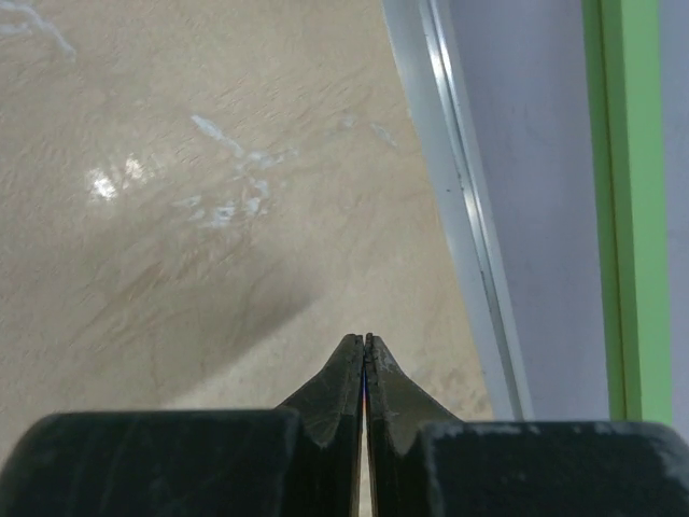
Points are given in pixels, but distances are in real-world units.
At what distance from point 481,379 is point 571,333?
0.238 ft

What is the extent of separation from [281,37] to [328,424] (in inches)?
4.95

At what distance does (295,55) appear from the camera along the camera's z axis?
156 mm

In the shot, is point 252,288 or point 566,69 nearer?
point 252,288

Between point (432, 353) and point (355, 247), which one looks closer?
point (355, 247)

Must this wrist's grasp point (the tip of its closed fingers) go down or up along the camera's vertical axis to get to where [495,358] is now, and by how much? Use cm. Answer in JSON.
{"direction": "down", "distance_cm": 2.4}

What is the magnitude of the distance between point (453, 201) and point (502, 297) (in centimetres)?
6.8

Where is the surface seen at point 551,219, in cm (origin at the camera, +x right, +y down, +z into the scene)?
(10.9, -2.1, 24.0)

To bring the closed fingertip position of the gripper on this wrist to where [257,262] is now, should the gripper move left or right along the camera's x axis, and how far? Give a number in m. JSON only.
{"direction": "left", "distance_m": 0.035}

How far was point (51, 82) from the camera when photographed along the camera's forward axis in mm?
122

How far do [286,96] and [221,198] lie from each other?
0.041 m

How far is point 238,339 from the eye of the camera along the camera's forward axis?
160 millimetres

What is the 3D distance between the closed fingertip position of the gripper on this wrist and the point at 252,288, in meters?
0.043

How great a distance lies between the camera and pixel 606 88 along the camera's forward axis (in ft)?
0.467

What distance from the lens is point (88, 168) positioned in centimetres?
12.9

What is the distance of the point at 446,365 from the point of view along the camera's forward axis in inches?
8.66

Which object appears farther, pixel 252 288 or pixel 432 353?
pixel 432 353

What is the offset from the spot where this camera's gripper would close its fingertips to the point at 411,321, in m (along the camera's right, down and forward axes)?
(0.023, -0.001, 0.055)

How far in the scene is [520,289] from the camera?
0.283m

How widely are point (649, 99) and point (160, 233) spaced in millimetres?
156

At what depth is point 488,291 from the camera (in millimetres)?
237

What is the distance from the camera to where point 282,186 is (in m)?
0.161

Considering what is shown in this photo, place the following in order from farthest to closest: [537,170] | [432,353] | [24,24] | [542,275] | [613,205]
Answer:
[542,275]
[537,170]
[432,353]
[613,205]
[24,24]

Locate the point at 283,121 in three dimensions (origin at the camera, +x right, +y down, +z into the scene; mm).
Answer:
(-20, -46, 157)

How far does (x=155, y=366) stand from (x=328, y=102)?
0.104 m

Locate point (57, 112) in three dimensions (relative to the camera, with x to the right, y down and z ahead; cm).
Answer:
(-7.4, -3.7, 12.4)

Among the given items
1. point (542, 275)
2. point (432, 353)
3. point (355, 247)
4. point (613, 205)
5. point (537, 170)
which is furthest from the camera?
point (542, 275)
